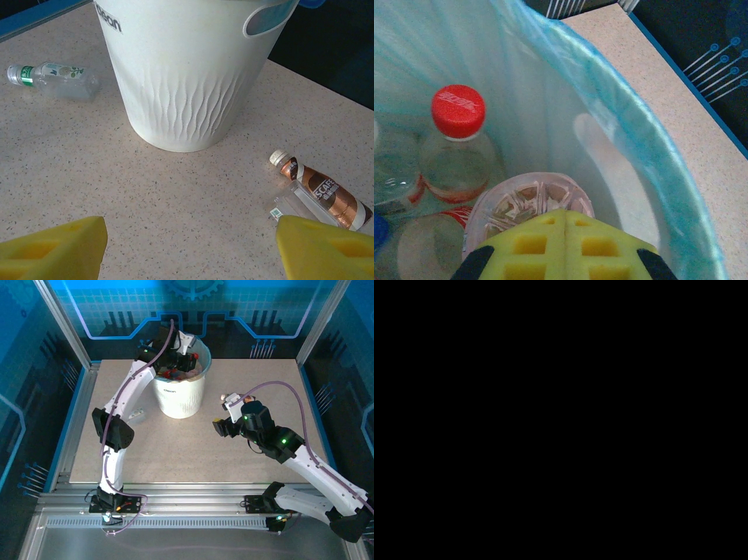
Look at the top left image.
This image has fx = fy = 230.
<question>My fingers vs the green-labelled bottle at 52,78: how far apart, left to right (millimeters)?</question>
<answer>left: 257 mm</answer>
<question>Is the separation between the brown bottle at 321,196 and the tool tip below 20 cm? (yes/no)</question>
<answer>no</answer>
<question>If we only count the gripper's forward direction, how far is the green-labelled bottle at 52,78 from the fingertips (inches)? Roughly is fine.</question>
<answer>around 14 in</answer>
